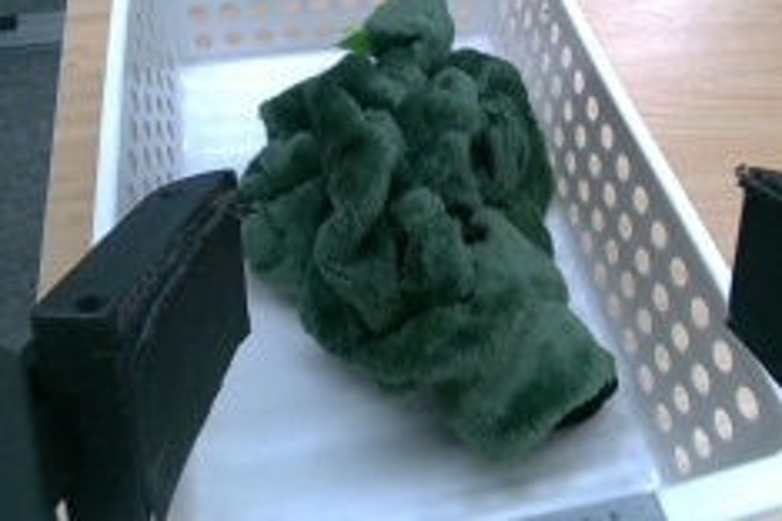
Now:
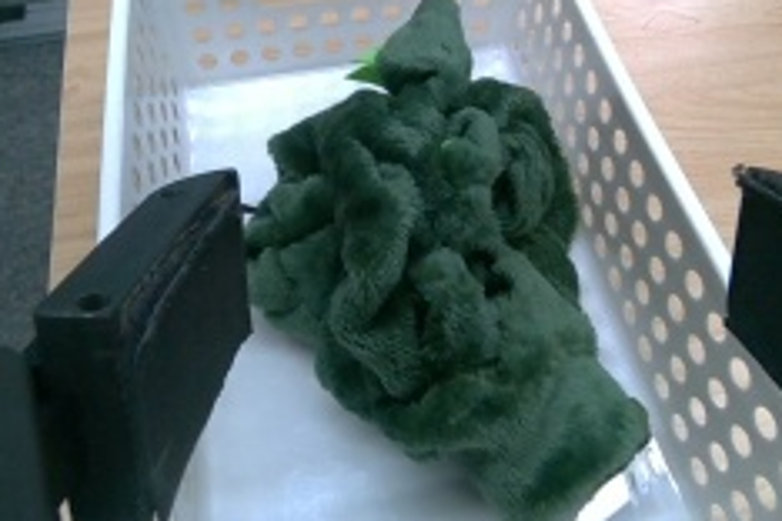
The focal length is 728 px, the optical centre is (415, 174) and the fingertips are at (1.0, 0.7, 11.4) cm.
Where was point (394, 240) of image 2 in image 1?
[377, 173]
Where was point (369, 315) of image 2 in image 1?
[352, 245]
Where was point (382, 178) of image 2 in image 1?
[367, 121]
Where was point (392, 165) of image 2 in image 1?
[376, 110]
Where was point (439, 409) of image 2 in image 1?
[416, 338]
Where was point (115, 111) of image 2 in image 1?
[114, 84]
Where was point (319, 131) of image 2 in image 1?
[308, 90]
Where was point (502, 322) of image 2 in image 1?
[478, 262]
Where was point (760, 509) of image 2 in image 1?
[718, 441]
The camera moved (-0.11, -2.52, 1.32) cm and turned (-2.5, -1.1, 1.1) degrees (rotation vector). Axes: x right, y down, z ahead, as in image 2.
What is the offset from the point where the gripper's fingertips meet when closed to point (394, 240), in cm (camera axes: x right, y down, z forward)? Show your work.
In image 1: (377, 173)
Lens distortion: small
With the camera's turn undone = (377, 173) rotated by (2.5, 1.1, -1.1) degrees = (391, 142)
Disparity in y = 142 - 240 = -98 px
Pixels from centre = 142 - 174 = -32 px
Depth = (focal length * move down - pixels from centre * move ahead) / disparity = (728 * (-2.52) - (-32) * 1.32) / (-98) = (-1834.56 - (-42.24)) / (-98) = -1792.32 / (-98) = 18.3 cm
Right of the camera = (x - centre x) * depth / focal length = (394 - 415) * 18.3 / 728 = -0.5 cm
Down from the camera = (y - centre y) * depth / focal length = (240 - 174) * 18.3 / 728 = 1.7 cm
From the fingertips = (right, down, depth) - fingertips = (-0.5, 1.7, 18.3) - (1.0, 0.7, 11.4) = (-1.5, 1.0, 6.9) cm
Between the fingers? no
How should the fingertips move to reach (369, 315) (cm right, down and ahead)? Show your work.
In image 1: (352, 245)
Lens distortion: small
With the camera's turn undone = (352, 245) rotated by (2.5, 1.1, -1.1) degrees = (367, 214)
Disparity in y = 214 - 315 = -101 px
Pixels from centre = 214 - 174 = 40 px
Depth = (focal length * move down - pixels from centre * move ahead) / disparity = (728 * (-2.52) - 40 * 1.32) / (-101) = (-1834.56 - 52.8) / (-101) = -1887.36 / (-101) = 18.7 cm
Right of the camera = (x - centre x) * depth / focal length = (369 - 415) * 18.7 / 728 = -1.2 cm
Down from the camera = (y - centre y) * depth / focal length = (315 - 174) * 18.7 / 728 = 3.6 cm
From the fingertips = (right, down, depth) - fingertips = (-1.2, 3.6, 18.7) - (1.0, 0.7, 11.4) = (-2.2, 2.9, 7.3) cm
Between the fingers? no
